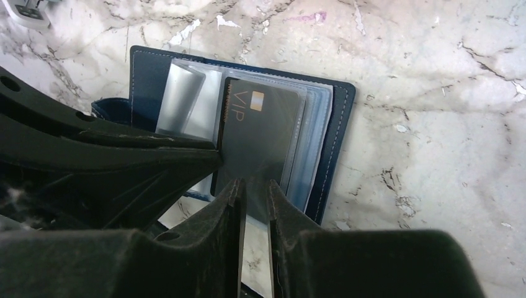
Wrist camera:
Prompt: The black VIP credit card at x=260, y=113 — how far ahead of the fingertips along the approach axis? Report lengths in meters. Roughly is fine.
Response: 0.05 m

